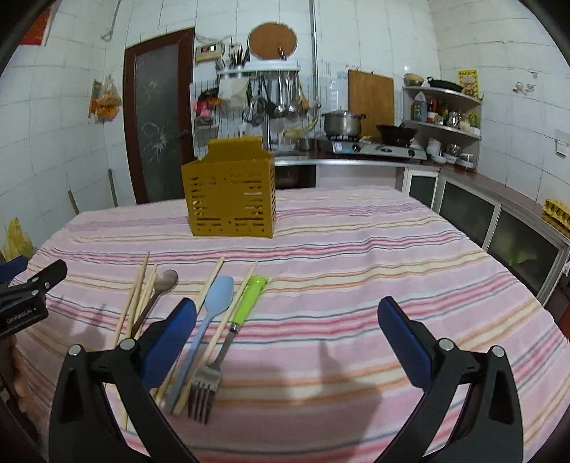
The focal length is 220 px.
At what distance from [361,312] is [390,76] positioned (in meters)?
2.017

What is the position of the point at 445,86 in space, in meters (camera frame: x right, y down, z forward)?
(1.263, -1.169, 1.078)

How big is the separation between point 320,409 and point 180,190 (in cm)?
184.0

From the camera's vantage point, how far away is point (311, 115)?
4.785ft

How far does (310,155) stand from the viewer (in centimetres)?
120.7

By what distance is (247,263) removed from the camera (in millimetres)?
298

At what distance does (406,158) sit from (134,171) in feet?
6.924

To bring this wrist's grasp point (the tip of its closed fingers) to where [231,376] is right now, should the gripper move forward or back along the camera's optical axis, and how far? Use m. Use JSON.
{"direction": "forward", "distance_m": 0.022}

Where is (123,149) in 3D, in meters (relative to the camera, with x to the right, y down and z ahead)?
(-1.383, -0.721, 1.382)

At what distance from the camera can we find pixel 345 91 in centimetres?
141.8

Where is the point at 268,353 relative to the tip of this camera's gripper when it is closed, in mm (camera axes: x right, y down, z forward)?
(-17, 69, 44)

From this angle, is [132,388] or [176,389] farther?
[176,389]

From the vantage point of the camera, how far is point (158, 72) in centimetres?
116.0

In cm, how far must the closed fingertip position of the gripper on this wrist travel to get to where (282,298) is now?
11.2

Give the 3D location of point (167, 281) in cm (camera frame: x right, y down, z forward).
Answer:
(-15.3, 6.1, 25.0)

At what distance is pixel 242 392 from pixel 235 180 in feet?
0.941

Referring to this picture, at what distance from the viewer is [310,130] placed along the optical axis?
1514 mm

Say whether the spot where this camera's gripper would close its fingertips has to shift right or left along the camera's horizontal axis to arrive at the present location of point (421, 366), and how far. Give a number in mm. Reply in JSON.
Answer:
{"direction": "right", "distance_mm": 48}

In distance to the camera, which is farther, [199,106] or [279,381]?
[199,106]

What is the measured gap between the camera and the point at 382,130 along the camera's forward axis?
1310 mm

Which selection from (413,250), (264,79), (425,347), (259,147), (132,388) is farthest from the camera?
(264,79)

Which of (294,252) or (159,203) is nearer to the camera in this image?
(294,252)

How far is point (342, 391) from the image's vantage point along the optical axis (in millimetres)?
136

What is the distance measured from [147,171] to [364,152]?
1668mm

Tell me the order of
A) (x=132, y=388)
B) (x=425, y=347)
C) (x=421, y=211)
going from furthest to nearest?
(x=421, y=211) > (x=425, y=347) > (x=132, y=388)

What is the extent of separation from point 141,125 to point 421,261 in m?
1.971

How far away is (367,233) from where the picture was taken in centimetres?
35.2
